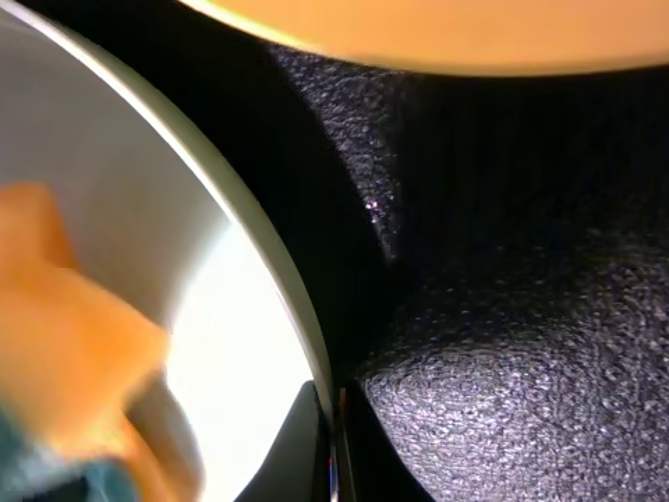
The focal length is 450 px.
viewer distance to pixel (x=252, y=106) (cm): 8.8
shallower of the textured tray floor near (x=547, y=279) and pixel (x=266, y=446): textured tray floor near (x=547, y=279)
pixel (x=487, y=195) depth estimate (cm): 8.0
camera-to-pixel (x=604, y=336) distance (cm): 8.2
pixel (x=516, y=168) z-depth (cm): 7.6
